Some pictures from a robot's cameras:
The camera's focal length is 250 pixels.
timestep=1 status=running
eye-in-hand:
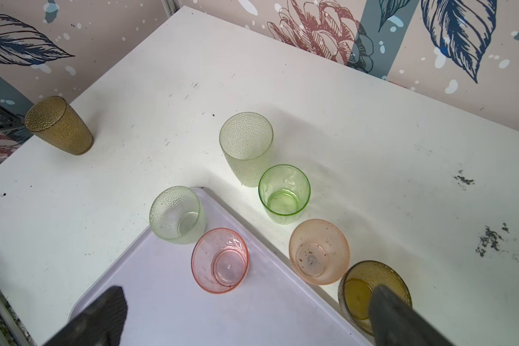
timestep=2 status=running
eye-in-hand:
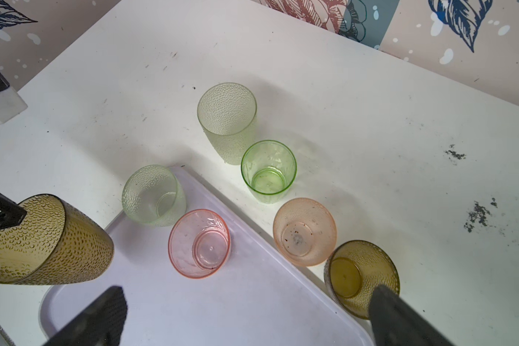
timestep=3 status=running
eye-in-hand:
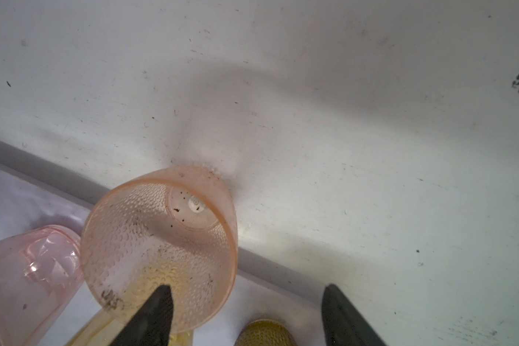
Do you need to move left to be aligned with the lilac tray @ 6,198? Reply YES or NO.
YES
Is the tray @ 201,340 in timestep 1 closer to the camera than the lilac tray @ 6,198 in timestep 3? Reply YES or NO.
NO
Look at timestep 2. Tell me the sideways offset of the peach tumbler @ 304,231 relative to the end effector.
3.4 inches right
